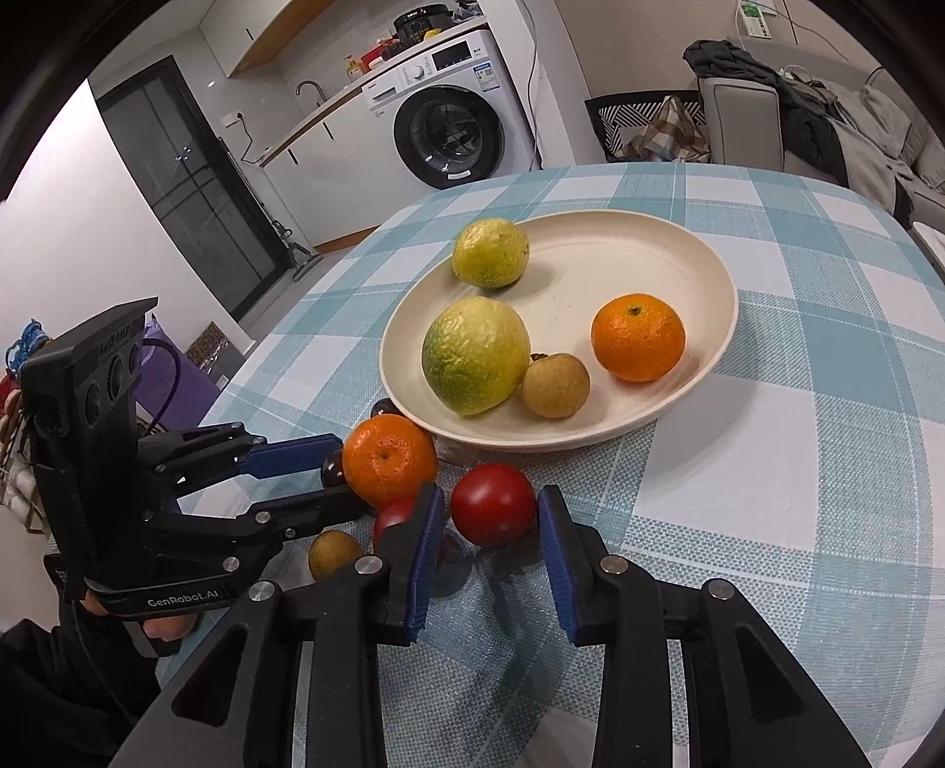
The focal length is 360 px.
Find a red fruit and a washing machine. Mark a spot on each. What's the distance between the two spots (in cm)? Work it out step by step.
Red fruit: pixel (494, 504), depth ≈ 11.8 cm
Washing machine: pixel (452, 133), depth ≈ 132.0 cm
Offset across the image ≈ 131.7 cm
Depth offset = 132.0 − 11.8 = 120.2 cm
Total distance = √(offset across the image² + depth offset²) = √(131.7² + 120.2²) = 178.3 cm
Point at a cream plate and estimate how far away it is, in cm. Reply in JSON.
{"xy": [680, 272], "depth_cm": 18.6}
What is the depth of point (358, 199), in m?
1.71
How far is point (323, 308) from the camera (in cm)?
36.0
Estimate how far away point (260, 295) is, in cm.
205.9
